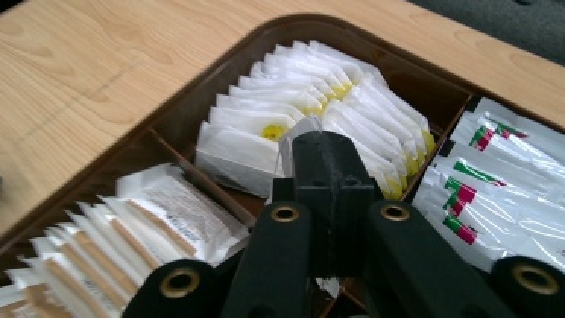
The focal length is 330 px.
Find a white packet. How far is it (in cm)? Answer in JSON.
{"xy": [189, 216], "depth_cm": 16.4}
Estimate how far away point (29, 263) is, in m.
0.149
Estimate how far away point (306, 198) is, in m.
0.080
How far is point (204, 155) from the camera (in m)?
0.203
